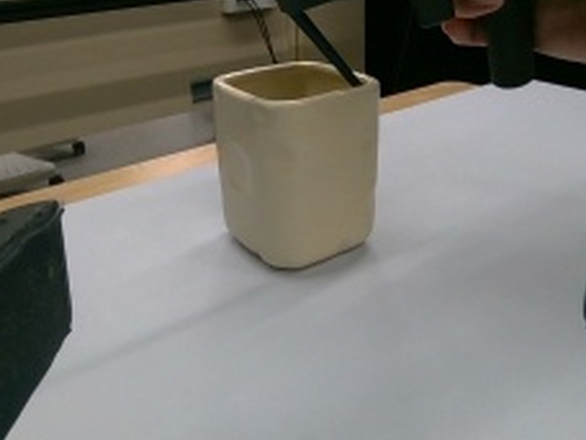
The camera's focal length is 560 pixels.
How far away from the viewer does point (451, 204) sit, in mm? 421 millimeters or so.
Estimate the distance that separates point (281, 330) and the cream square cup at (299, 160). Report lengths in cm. Around 9 centimeters, point to point.
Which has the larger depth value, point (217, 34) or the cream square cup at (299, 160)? Farther: point (217, 34)
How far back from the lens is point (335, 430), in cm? Its depth is about 24 centimeters.
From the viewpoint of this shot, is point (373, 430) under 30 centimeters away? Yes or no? yes
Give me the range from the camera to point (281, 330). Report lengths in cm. 30 centimeters from the camera.
